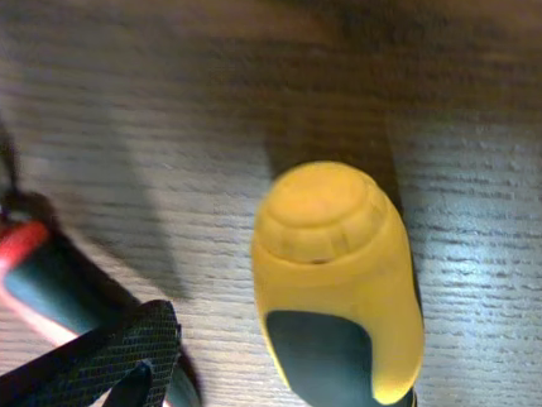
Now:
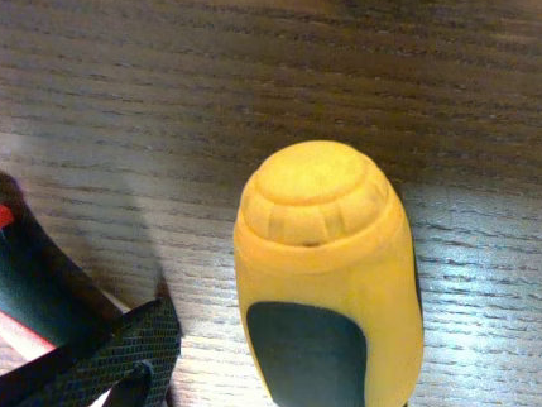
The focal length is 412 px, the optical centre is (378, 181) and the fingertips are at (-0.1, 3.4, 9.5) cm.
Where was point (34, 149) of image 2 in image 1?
[62, 170]
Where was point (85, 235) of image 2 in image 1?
[112, 245]
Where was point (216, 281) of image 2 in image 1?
[234, 281]
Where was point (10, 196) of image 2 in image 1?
[43, 213]
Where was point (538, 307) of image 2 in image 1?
[532, 296]
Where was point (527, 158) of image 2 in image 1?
[516, 164]
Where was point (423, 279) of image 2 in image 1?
[424, 275]
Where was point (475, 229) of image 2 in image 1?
[470, 229]
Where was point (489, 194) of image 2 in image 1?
[482, 197]
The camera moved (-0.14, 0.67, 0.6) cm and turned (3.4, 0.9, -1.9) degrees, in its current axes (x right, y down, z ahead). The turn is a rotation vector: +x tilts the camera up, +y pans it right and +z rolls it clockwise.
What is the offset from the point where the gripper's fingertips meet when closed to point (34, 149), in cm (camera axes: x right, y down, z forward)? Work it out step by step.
In image 1: (62, 170)
Lens distortion: small
Corrected for the turn = (62, 170) rotated by (-3.4, -0.9, 1.9) degrees = (52, 184)
Shift in y = 184 - 149 = 35 px
Pixels from centre = 184 - 181 = 3 px
Depth = (focal length · move down - pixels from centre · move ahead) / shift = (412 · 0.67 - 3 · 0.6) / 35 = (276.04 - 1.8) / 35 = 274.24 / 35 = 7.8 cm
Right of the camera = (x - centre x) · depth / focal length = (34 - 378) · 7.8 / 412 = -6.5 cm
Down from the camera = (y - centre y) · depth / focal length = (149 - 181) · 7.8 / 412 = -0.6 cm
From the fingertips = (right, down, depth) - fingertips = (-6.5, -0.6, 7.8) - (-0.1, 3.4, 9.5) = (-6.4, -4.0, -1.7) cm
If I closed now, would that point be between the fingertips? no
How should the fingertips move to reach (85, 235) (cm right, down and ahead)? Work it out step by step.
In image 1: (112, 245)
Lens distortion: small
Corrected for the turn = (112, 245) rotated by (-3.4, -0.9, 1.9) degrees = (97, 262)
Shift in y = 262 - 235 = 27 px
Pixels from centre = 262 - 181 = 81 px
Depth = (focal length · move down - pixels from centre · move ahead) / shift = (412 · 0.67 - 81 · 0.6) / 27 = (276.04 - 48.6) / 27 = 227.44 / 27 = 8.4 cm
Right of the camera = (x - centre x) · depth / focal length = (85 - 378) · 8.4 / 412 = -6.0 cm
Down from the camera = (y - centre y) · depth / focal length = (235 - 181) · 8.4 / 412 = 1.1 cm
From the fingertips = (right, down, depth) - fingertips = (-6.0, 1.1, 8.4) - (-0.1, 3.4, 9.5) = (-5.9, -2.3, -1.1) cm
If I closed now, would that point be between the fingertips? no
